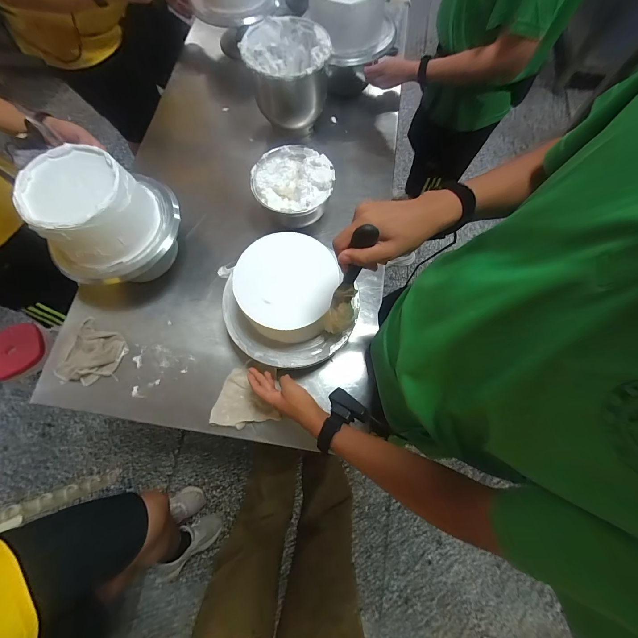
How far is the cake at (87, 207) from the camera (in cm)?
60.5
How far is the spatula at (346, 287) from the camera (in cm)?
44.1
